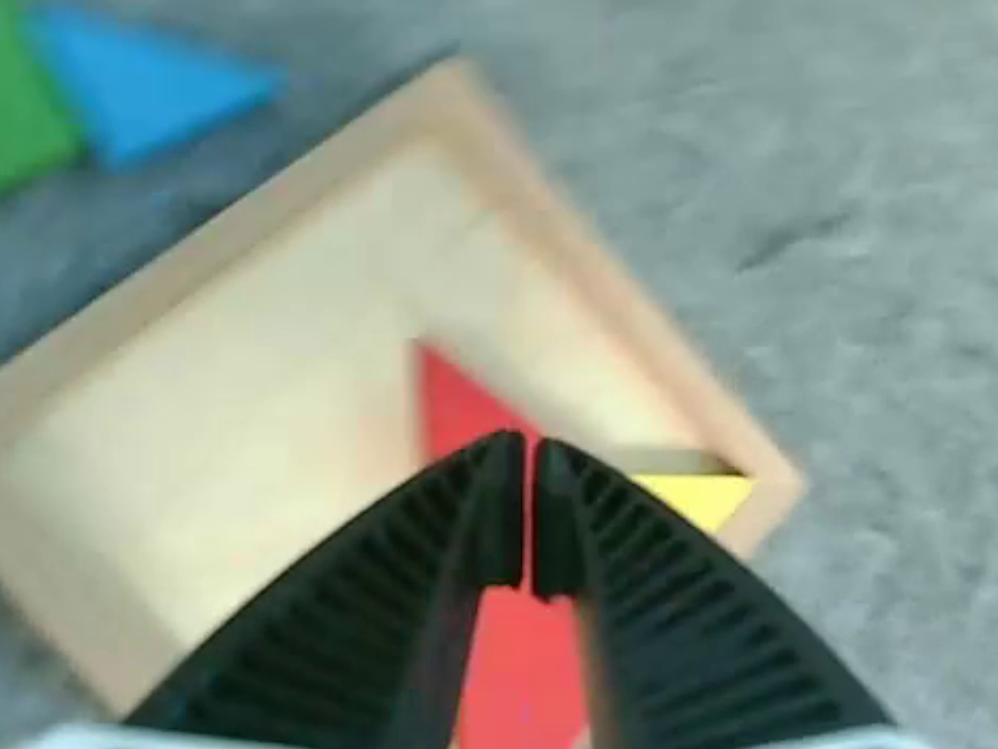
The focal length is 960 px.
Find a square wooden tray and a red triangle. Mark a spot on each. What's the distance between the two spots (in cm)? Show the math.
Square wooden tray: at (193, 429), depth ~ 17.8 cm
Red triangle: at (523, 711), depth ~ 18.1 cm
Difference in the image plane ~ 8.1 cm
Depth difference = 18.1 - 17.8 = 0.3 cm
Total distance = sqrt(difference in the image plane**2 + depth difference**2) = sqrt(8.1**2 + 0.3**2) = 8.1 cm
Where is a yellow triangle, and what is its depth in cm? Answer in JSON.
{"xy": [707, 501], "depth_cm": 19.9}
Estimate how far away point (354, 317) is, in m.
0.192
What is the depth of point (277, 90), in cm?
19.5
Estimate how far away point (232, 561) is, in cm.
17.6
